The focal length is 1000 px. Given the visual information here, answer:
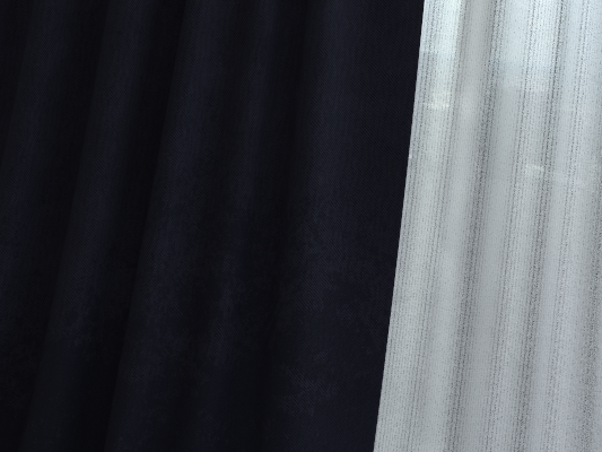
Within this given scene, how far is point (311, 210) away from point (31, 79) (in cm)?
70

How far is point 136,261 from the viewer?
7.47 feet

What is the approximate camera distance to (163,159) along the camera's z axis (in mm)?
2164

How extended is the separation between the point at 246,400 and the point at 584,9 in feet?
3.70

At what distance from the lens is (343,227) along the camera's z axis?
2172 mm

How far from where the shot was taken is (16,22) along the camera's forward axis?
2294 millimetres

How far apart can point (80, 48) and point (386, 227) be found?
0.82 meters

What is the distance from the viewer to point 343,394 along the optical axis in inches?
86.0

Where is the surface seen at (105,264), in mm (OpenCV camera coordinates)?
(-439, 88, 2249)

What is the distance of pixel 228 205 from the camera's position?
2180 mm

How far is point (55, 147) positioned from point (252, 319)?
0.60 metres

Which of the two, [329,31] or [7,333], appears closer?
[329,31]

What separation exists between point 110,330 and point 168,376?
0.58 ft

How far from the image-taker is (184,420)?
2226 millimetres

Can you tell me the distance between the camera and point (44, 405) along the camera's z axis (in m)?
2.21

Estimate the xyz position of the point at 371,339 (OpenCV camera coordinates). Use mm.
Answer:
(145, 235, 2180)

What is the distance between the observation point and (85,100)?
228 cm

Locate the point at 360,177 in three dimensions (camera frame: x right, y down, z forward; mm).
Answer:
(128, -105, 2172)

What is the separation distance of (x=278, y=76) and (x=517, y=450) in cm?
93
